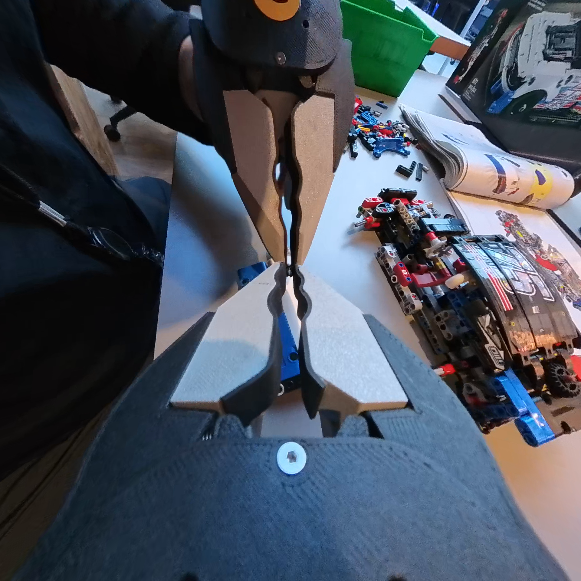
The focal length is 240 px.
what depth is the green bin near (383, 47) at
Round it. Around 45cm.
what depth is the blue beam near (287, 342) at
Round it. Around 17cm.
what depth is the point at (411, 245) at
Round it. Around 23cm.
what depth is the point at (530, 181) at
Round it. Around 35cm.
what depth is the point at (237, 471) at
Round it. Around 5cm.
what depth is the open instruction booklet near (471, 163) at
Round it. Around 34cm.
